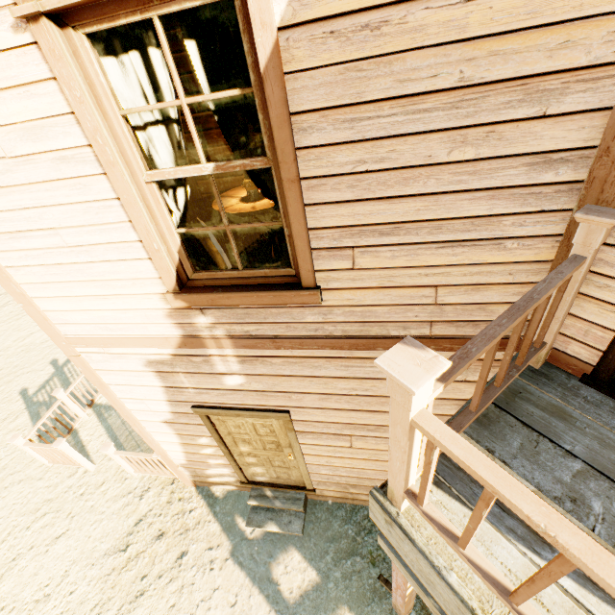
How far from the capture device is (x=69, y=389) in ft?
21.7

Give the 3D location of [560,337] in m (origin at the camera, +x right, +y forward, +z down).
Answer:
(1.72, 2.09, 0.21)

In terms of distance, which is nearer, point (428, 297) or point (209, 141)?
point (428, 297)

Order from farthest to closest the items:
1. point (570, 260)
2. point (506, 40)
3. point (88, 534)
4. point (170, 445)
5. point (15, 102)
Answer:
1. point (88, 534)
2. point (170, 445)
3. point (15, 102)
4. point (570, 260)
5. point (506, 40)

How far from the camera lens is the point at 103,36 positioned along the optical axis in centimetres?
172

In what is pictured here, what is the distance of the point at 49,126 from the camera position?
1855 millimetres

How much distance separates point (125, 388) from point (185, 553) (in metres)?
2.98

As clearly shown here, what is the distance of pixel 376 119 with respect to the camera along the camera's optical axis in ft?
5.17

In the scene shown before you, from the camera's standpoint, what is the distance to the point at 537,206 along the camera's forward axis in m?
1.72

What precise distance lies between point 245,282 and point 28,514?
22.0ft

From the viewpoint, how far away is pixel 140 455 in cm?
516

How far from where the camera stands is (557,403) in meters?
1.98

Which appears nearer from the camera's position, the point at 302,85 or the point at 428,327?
the point at 302,85

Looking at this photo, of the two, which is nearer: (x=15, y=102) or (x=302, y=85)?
(x=302, y=85)

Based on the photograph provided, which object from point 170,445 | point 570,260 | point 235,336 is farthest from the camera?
point 170,445

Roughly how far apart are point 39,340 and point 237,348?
10381 mm

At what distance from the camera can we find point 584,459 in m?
1.71

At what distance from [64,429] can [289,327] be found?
23.7 feet

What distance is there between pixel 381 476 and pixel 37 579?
550 cm

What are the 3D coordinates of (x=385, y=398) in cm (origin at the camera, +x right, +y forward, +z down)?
(77, 303, 90)

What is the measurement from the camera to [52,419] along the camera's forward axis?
714 cm

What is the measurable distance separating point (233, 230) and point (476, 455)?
4.73 metres

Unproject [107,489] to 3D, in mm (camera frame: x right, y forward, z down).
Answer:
(-3683, 5652, 3347)
